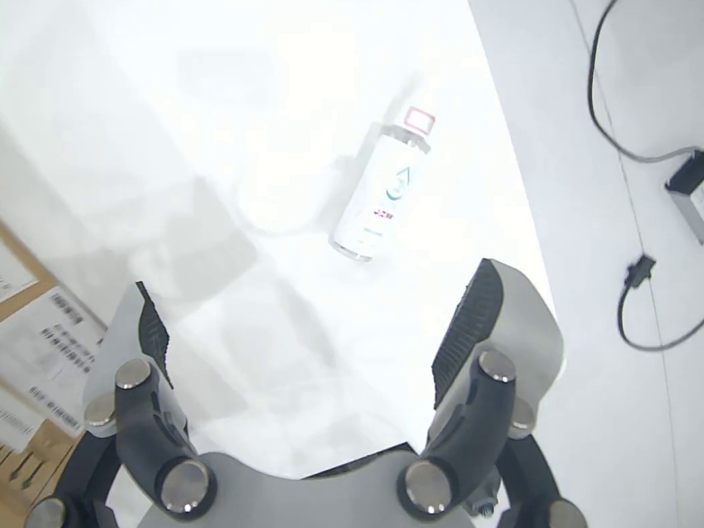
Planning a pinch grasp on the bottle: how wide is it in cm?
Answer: 3.9 centimeters
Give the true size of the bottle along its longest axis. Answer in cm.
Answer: 11.3 centimeters
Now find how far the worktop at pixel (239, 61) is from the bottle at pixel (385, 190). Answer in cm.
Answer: 14.0 centimeters
